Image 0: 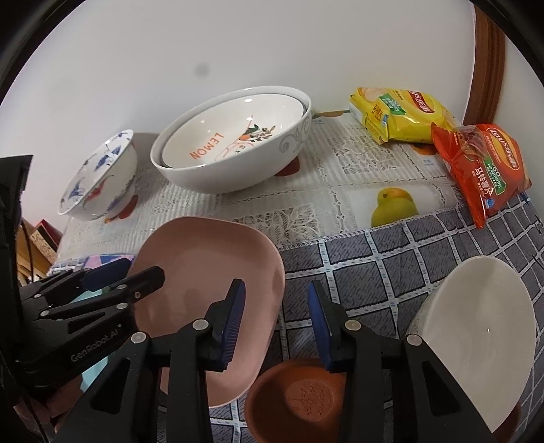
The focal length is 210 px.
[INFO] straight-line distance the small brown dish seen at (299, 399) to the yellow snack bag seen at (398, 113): 31 cm
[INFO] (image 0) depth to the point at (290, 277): 16 cm
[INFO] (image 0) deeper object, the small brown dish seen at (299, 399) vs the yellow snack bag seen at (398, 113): the yellow snack bag
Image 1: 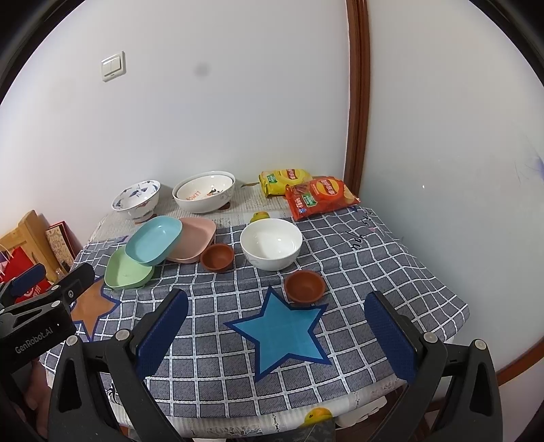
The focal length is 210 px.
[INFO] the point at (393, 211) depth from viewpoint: 61 cm
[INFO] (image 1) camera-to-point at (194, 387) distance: 23 cm
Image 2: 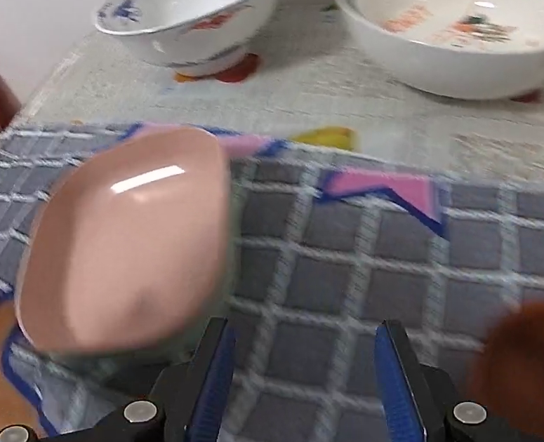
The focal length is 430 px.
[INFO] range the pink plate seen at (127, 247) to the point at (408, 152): 19 cm
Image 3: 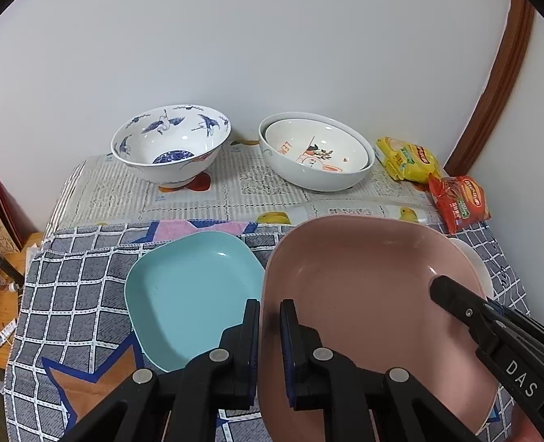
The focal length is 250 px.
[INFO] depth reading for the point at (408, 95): 45 cm
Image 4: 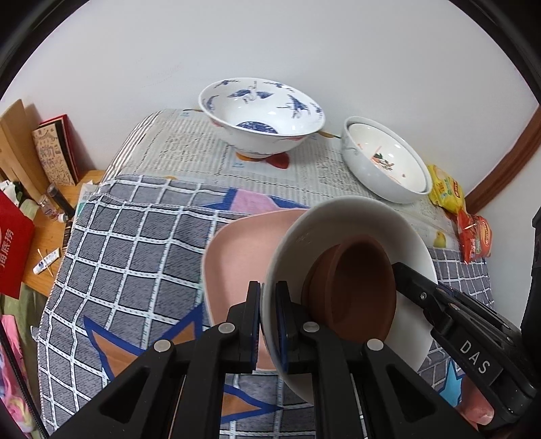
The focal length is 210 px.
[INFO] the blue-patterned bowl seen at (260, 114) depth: 32 cm
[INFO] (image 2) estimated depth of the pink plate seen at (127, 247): 27 cm
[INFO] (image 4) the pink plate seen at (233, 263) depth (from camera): 20 cm
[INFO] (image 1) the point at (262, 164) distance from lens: 71 cm
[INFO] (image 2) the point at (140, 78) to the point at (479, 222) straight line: 34 cm
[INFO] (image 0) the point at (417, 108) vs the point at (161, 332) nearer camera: the point at (161, 332)
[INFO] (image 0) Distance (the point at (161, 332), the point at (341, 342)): 16 cm
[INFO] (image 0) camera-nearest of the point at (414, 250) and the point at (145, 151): the point at (414, 250)
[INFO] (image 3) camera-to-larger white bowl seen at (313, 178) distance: 34 cm
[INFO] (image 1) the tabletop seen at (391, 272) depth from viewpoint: 39 cm
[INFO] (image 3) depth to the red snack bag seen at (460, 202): 38 cm
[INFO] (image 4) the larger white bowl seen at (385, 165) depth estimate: 36 cm
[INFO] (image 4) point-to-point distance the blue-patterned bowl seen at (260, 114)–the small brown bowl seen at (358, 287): 32 cm
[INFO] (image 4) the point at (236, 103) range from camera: 30 cm
